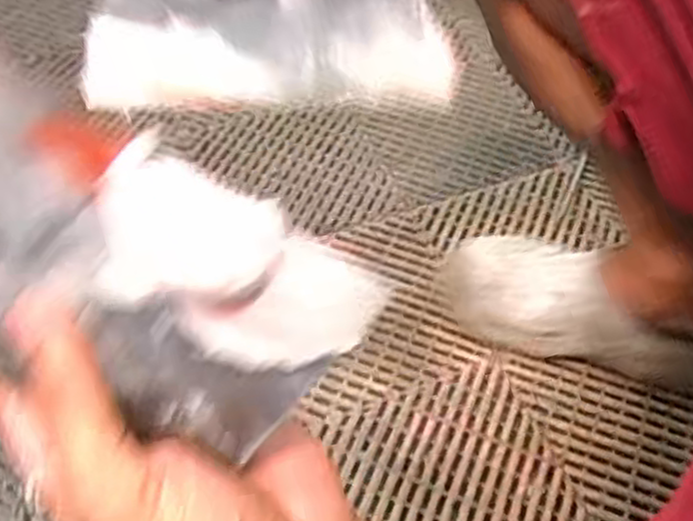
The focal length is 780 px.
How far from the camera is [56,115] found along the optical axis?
0.223m

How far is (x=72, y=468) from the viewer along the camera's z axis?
8.88 inches

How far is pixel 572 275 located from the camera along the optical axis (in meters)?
0.695

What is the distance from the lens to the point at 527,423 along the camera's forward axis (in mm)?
708

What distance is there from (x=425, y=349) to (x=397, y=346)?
27 millimetres

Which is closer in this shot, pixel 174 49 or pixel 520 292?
pixel 174 49

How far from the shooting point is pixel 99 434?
0.767 feet

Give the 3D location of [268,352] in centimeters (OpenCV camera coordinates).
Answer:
(-2.3, 2.7, 23.5)

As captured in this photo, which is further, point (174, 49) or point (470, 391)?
point (470, 391)

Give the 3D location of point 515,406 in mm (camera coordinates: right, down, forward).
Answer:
(156, 133, 719)

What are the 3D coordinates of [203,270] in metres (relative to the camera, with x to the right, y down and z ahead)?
(-0.040, 0.003, 0.224)

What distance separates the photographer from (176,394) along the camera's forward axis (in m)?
0.253

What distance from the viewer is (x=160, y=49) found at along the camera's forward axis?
30.1 centimetres

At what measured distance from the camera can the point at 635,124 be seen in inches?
18.61

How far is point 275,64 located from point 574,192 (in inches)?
25.13

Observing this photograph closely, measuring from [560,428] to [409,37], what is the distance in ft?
1.599

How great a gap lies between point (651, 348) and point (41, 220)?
1.871ft

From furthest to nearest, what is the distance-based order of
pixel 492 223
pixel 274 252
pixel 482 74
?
pixel 482 74 > pixel 492 223 > pixel 274 252

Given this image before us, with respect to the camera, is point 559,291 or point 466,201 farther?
point 466,201

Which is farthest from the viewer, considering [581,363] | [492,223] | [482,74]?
[482,74]

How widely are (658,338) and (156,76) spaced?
52.4 cm

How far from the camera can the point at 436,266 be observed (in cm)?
82.1

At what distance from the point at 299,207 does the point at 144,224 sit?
24.97 inches
